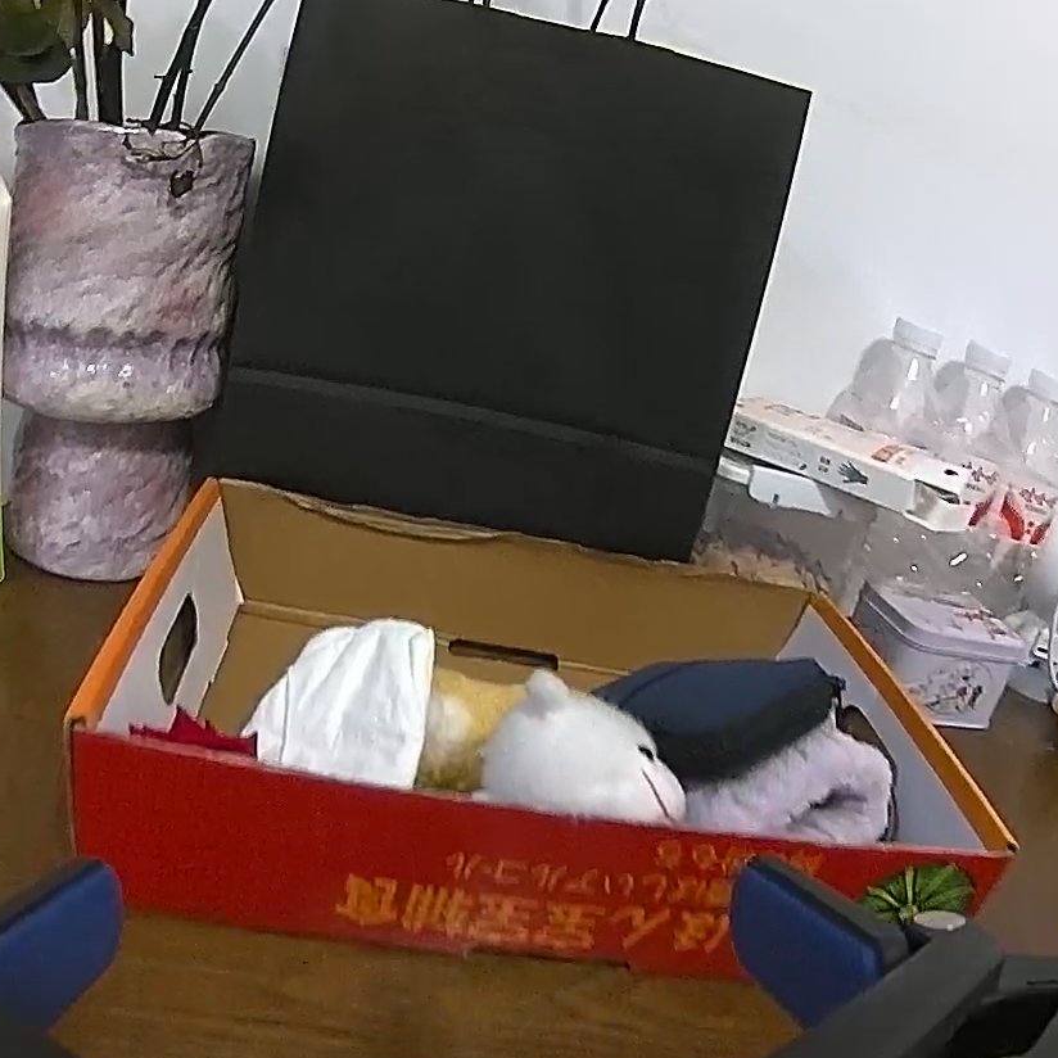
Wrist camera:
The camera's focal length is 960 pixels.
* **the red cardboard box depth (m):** 0.279
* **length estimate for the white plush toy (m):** 0.052
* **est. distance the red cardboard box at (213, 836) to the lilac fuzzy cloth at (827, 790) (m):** 0.212
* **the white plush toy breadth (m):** 0.036
